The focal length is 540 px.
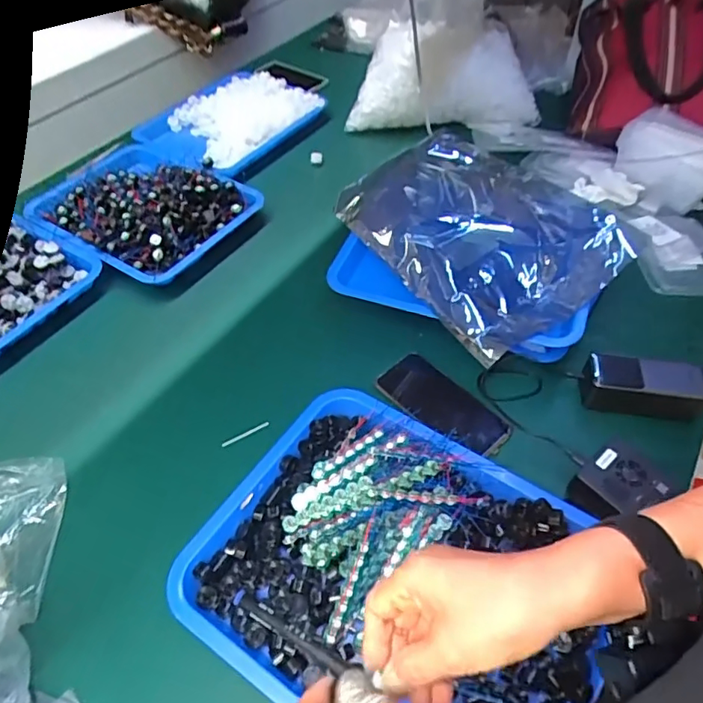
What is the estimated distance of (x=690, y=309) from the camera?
0.767 meters

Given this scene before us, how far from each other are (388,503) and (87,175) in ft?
2.436

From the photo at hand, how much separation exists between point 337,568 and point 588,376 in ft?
1.285

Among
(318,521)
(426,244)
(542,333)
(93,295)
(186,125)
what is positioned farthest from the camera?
(186,125)

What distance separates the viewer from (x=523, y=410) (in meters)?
0.662

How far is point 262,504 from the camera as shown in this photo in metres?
0.572

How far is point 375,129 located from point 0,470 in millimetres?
782

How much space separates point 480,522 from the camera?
0.546m

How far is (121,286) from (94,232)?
0.294 ft

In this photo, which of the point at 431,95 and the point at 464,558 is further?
the point at 431,95

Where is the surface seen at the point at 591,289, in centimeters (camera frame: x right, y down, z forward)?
(28.8, -7.4, 64.9)

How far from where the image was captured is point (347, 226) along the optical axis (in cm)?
76.5

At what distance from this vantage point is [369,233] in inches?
29.07

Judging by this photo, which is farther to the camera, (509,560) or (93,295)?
(93,295)

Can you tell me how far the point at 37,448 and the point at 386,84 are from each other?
2.881ft

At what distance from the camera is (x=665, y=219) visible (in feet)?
2.792

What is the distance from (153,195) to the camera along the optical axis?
853 millimetres

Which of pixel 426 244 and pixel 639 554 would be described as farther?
pixel 426 244

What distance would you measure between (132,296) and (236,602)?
51.4cm

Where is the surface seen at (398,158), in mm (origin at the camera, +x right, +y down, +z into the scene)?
(65, -268, 751)

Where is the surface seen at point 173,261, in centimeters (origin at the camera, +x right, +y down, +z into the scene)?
(-26.5, -13.4, 80.3)

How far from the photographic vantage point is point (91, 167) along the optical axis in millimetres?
894

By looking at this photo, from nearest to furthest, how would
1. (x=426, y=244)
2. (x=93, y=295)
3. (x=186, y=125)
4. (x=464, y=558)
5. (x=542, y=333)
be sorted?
(x=464, y=558) → (x=542, y=333) → (x=426, y=244) → (x=93, y=295) → (x=186, y=125)
